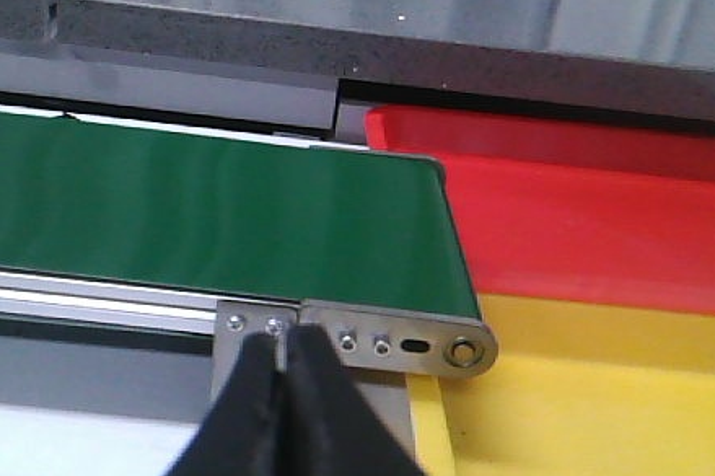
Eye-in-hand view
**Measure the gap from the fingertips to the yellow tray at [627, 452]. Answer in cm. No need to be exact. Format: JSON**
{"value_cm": 30}

